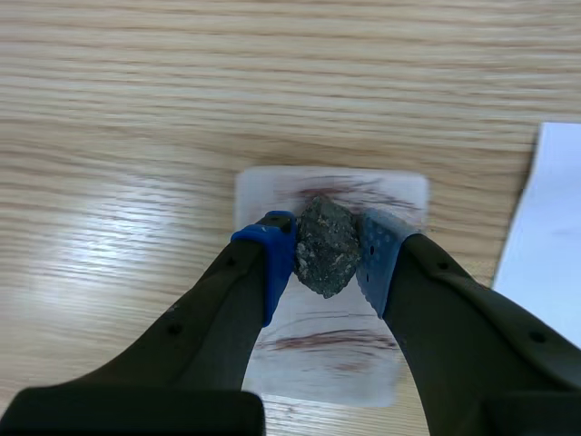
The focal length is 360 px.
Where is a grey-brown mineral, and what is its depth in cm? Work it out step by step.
Location: (325, 238)
Edges: (296, 245), (360, 249)
Size in pixels = sqrt((360 - 296)^2 + (249 - 245)^2) = 64 px
Real size ≈ 2.3 cm
Depth = focal length * real size / size in pixels = 360 * 2.3 / 64 = 12.9 cm
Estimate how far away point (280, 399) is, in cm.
17.9
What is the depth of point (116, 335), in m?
0.18
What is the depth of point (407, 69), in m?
0.11
